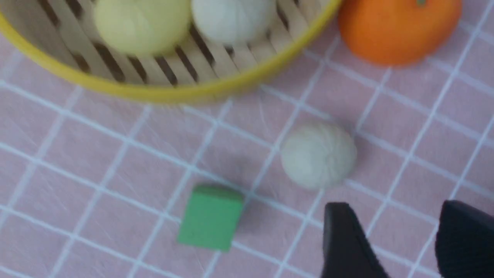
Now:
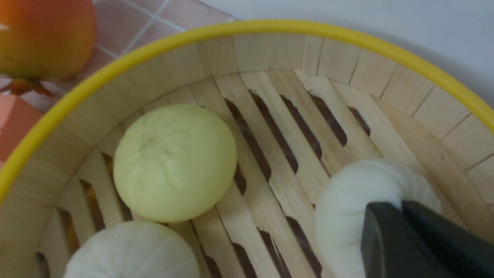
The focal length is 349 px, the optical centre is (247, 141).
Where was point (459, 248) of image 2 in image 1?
on the gripper
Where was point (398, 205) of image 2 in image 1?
on the gripper
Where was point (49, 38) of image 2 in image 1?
out of view
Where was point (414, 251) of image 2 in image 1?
on the gripper
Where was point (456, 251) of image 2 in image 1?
on the gripper
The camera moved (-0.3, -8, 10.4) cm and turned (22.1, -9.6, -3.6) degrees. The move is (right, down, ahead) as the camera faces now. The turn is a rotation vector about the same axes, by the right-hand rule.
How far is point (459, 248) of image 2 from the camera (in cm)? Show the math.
Match in image 1: it moves with the camera, so can't triangulate
Depth by eye: about 8.6 cm
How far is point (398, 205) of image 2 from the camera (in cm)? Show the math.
Match in image 1: it moves with the camera, so can't triangulate
Depth by eye: about 11.2 cm
